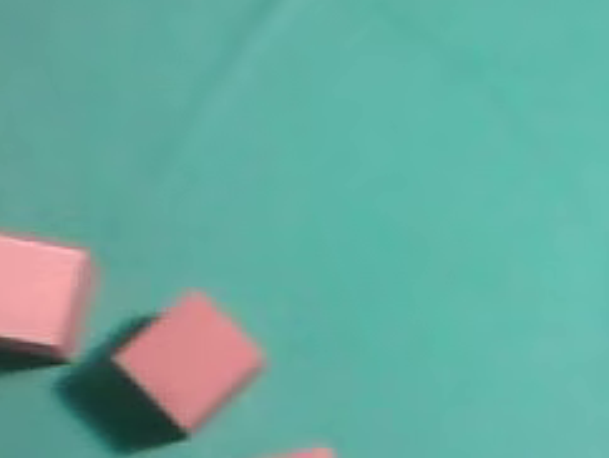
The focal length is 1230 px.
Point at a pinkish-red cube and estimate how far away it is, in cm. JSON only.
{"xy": [189, 358], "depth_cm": 36.7}
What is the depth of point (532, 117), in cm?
42.6
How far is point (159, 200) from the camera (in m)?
0.40
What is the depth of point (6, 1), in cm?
40.8
